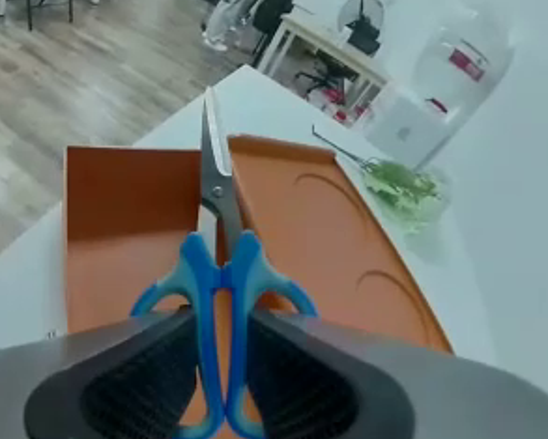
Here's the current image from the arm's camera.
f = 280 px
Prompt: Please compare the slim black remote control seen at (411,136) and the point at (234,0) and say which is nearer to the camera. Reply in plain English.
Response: I can't spot any slim black remote control.

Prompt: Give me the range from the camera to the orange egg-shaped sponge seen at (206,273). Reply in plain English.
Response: I don't see any orange egg-shaped sponge in this image.

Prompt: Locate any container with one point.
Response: (322,232)

